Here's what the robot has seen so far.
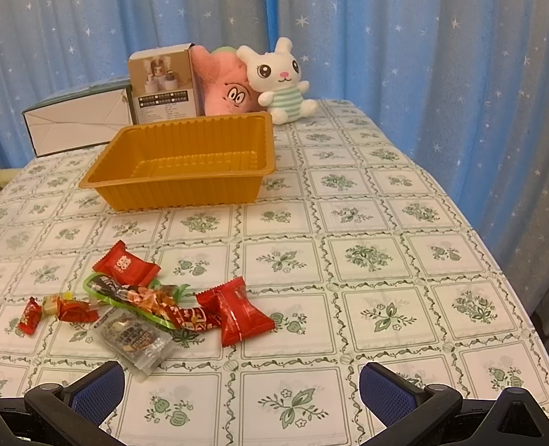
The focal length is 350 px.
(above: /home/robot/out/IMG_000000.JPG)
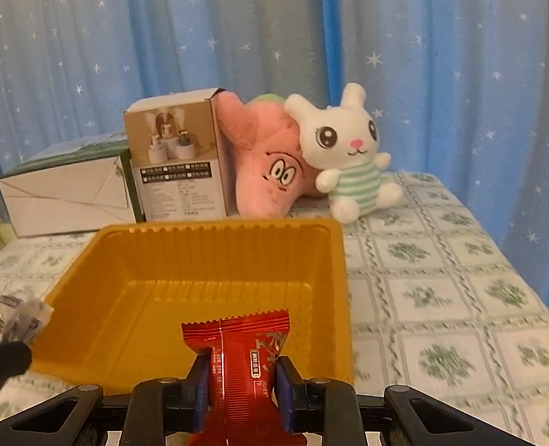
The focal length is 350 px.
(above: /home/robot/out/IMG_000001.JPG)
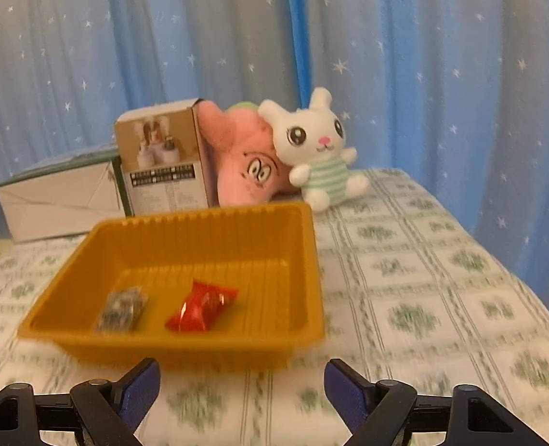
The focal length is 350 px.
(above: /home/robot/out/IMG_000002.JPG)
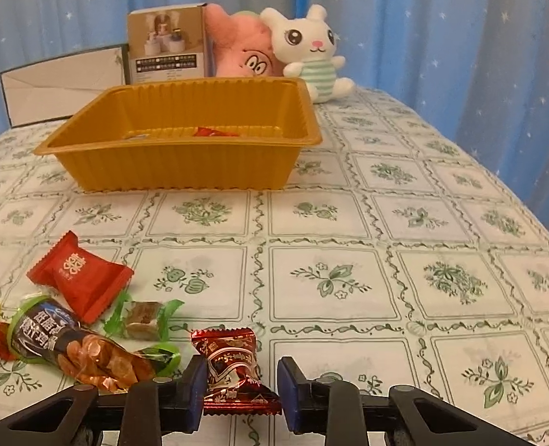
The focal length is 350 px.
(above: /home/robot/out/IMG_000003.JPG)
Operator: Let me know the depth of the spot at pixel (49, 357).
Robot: 16.4 cm.
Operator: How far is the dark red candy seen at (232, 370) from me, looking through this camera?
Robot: 12.7 cm.
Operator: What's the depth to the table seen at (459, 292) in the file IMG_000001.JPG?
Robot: 35.4 cm.
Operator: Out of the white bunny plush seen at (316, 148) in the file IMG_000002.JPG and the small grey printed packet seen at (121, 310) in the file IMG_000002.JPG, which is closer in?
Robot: The small grey printed packet.
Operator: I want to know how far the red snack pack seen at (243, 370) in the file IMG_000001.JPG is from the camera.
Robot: 12.5 cm.
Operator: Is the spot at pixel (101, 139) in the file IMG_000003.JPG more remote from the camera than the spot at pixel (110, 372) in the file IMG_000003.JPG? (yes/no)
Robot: Yes.
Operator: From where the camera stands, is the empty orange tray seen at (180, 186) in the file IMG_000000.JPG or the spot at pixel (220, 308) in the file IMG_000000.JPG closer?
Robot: The spot at pixel (220, 308) in the file IMG_000000.JPG.
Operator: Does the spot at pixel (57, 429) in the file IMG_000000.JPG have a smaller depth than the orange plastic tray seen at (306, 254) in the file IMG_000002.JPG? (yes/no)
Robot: Yes.
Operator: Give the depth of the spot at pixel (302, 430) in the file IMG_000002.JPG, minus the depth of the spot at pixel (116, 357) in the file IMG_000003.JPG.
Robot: 7.2 cm.
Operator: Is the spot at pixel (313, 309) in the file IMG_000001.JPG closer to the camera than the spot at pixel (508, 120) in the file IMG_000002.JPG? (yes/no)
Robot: Yes.
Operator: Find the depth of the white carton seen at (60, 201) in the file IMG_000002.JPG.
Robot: 55.5 cm.
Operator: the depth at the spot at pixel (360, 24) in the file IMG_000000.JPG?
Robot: 84.9 cm.
